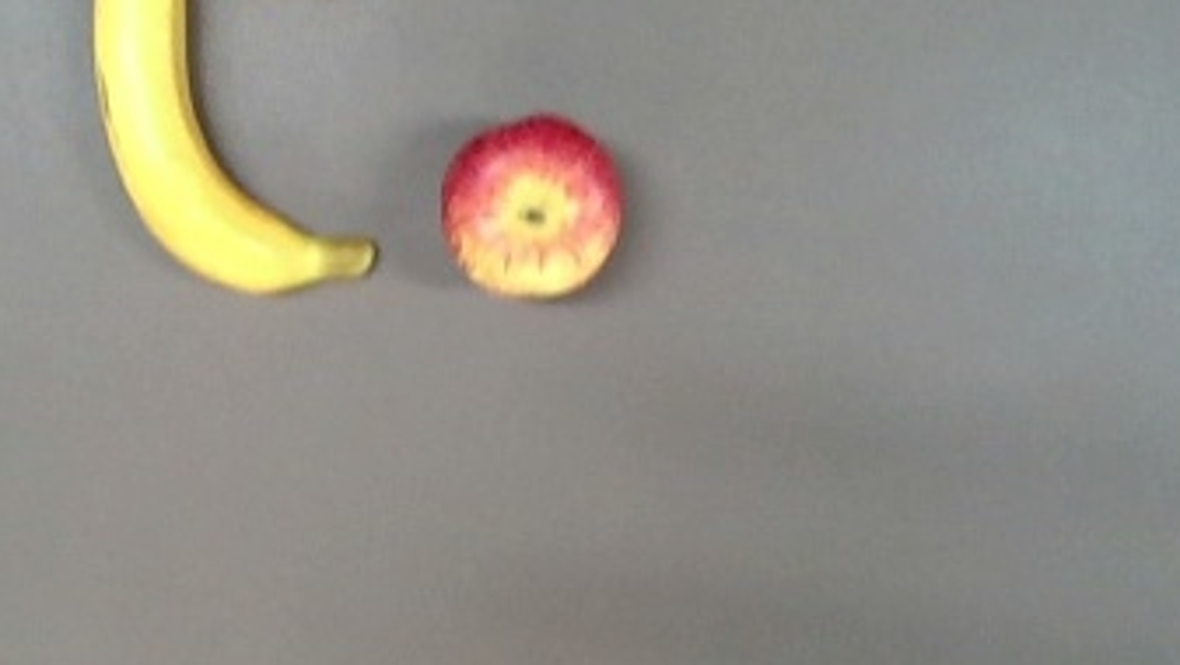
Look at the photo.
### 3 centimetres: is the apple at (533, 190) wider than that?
yes

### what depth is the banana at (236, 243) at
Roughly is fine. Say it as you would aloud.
fifty-eight centimetres

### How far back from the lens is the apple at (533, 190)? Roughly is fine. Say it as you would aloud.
fifty-four centimetres

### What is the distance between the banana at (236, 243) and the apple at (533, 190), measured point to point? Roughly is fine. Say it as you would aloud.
thirteen centimetres

